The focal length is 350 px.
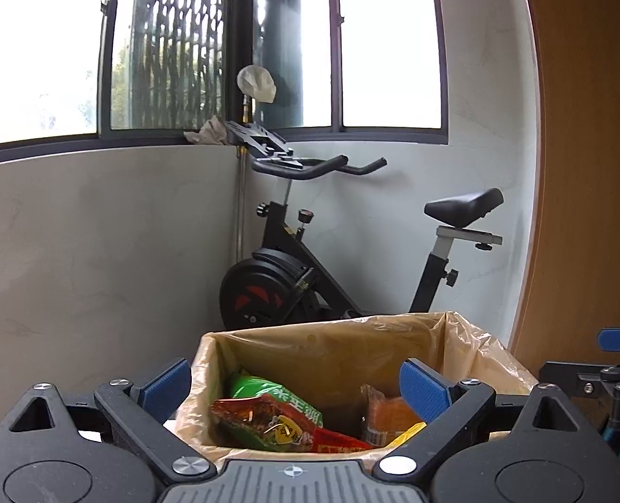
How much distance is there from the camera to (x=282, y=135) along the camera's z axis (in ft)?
5.773

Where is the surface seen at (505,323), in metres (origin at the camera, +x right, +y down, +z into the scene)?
(0.739, 0.259, 1.161)

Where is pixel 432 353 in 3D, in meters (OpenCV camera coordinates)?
(0.147, 0.119, 0.387)

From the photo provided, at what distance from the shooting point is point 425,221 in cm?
130.8

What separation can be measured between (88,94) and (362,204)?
1237mm

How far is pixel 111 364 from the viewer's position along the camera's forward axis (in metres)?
1.074

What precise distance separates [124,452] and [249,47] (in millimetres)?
2120

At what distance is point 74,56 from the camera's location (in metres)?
1.003

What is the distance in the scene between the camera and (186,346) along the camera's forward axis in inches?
54.53

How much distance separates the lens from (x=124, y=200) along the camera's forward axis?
1.095 m

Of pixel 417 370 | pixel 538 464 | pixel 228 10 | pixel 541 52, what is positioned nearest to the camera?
pixel 538 464

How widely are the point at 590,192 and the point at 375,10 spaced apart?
4.435ft

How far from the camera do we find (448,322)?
39.3 cm

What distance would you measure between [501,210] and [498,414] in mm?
1216

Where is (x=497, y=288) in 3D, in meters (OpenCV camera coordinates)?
(0.692, 0.126, 1.164)

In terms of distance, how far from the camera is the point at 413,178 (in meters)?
1.301

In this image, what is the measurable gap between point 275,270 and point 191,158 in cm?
57.4

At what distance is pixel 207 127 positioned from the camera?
57.62 inches

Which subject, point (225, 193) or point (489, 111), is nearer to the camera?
point (489, 111)

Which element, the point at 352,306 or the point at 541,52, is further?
the point at 352,306

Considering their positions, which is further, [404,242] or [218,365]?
[404,242]

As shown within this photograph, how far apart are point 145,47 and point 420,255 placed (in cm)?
151.6

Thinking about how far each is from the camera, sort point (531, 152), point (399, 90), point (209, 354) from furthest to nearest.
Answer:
point (399, 90), point (531, 152), point (209, 354)
